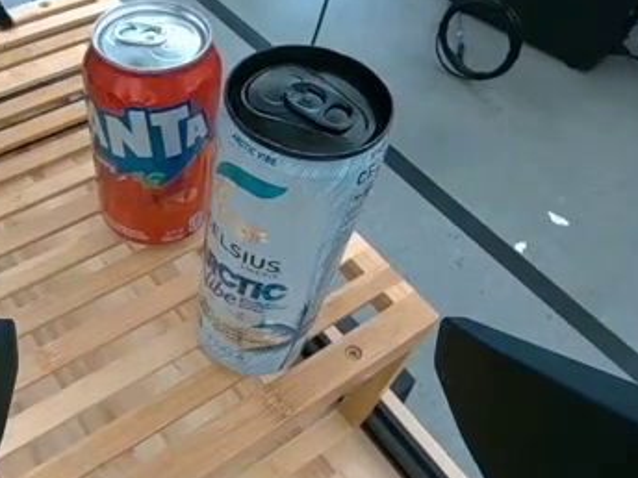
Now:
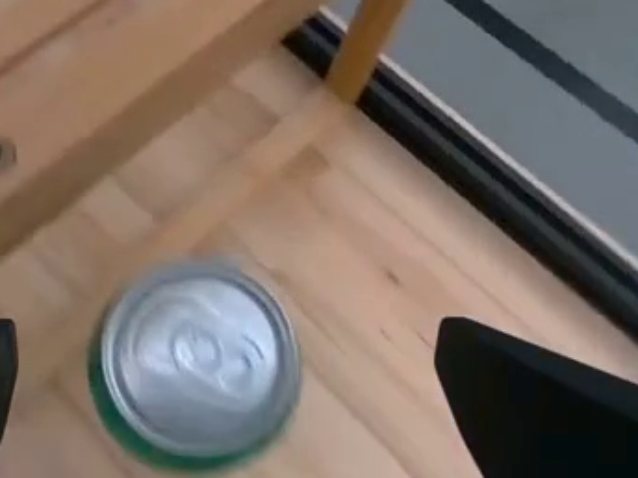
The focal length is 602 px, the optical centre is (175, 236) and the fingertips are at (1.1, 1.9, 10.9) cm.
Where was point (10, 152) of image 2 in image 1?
out of view
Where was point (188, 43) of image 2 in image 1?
[221, 455]
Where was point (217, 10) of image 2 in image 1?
[241, 436]
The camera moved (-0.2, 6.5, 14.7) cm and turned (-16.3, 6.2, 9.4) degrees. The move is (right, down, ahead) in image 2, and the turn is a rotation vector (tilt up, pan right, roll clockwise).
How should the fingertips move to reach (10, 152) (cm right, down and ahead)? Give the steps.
In image 1: out of view, so can't triangulate
Depth ≈ 13.7 cm
Right of the camera = (x − centre x) × depth ÷ focal length = (10 − 175) × 13.7 ÷ 602 = -3.8 cm
Down from the camera = (y − centre y) × depth ÷ focal length = (152 − 236) × 13.7 ÷ 602 = -1.9 cm
Offset = (right, down, depth) − fingertips = (-3.8, -1.9, 13.7) − (1.1, 1.9, 10.9) = (-4.9, -3.8, 2.8) cm
Between the fingers? no
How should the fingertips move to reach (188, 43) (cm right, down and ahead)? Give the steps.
In image 1: (221, 455)
Lens distortion: small
Corrected for the turn = (221, 455) rotated by (16.3, -6.2, -9.4) degrees = (174, 270)
Shift in y = 270 − 43 = 227 px
Pixels from centre = 270 − 236 = 34 px
Depth = (focal length × move down − pixels from centre × move ahead) ÷ shift = (602 × 6.5 − 34 × 14.7) ÷ 227 = (3913 − 499.8) ÷ 227 = 3413.2 ÷ 227 = 15.0 cm
Right of the camera = (x − centre x) × depth ÷ focal length = (188 − 175) × 15.0 ÷ 602 = 0.3 cm
Down from the camera = (y − centre y) × depth ÷ focal length = (43 − 236) × 15.0 ÷ 602 = -4.8 cm
Offset = (right, down, depth) − fingertips = (0.3, -4.8, 15.0) − (1.1, 1.9, 10.9) = (-0.8, -6.7, 4.1) cm
Between the fingers? no
